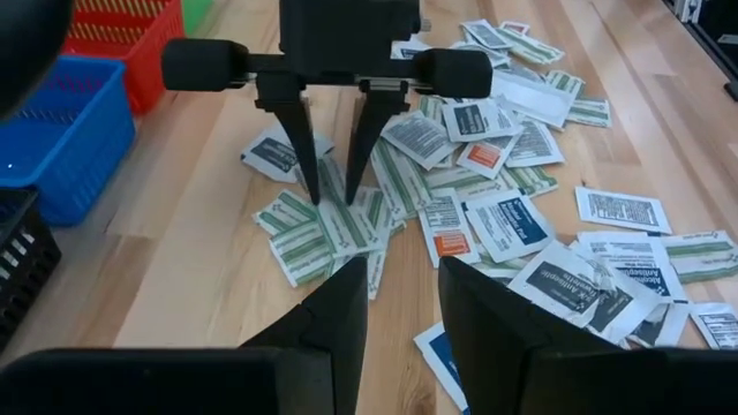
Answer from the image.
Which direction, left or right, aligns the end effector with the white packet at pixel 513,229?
That's right.

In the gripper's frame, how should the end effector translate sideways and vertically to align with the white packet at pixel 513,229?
The in-plane displacement from the gripper axis to the white packet at pixel 513,229 amounts to 87 millimetres to the right and 45 millimetres down.

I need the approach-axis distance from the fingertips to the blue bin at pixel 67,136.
It's 115 millimetres.

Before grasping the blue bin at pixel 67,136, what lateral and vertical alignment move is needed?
Shift it 184 millimetres to the left and 23 millimetres up.

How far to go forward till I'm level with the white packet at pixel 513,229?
About 140 millimetres, forward only.

